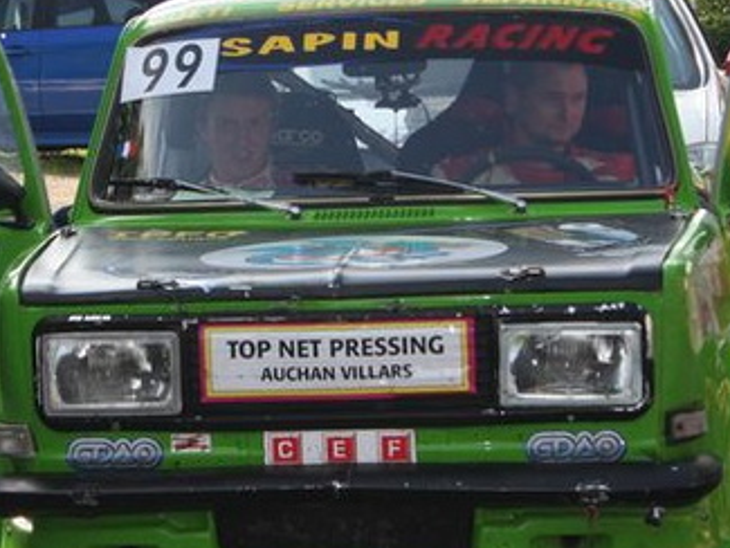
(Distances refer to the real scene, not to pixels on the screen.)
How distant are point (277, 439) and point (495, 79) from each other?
1547 mm

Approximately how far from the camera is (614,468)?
6223 mm

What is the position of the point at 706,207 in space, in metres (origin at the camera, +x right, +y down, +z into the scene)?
(0.84, -0.16, 7.22)

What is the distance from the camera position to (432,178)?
727 centimetres

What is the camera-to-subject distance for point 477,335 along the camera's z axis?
626cm

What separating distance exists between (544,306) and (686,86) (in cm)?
603

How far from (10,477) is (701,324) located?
1.56 metres

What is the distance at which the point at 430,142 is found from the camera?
7411mm

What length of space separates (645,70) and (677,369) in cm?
146

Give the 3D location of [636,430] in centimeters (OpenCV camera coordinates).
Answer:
(58, 33, 624)

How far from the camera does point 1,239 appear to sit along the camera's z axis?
7.58m

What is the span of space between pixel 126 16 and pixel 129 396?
1871 cm

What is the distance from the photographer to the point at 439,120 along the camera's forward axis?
7.44m

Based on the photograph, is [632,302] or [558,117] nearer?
[632,302]

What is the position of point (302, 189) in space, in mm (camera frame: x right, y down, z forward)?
(-158, -211, 7305)

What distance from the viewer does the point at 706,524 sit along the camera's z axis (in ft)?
20.7

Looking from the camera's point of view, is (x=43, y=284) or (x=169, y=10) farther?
(x=169, y=10)

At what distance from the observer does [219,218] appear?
7.17m

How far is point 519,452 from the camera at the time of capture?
6242 millimetres

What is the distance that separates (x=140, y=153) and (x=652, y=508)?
2000mm

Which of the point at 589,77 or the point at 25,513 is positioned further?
the point at 589,77
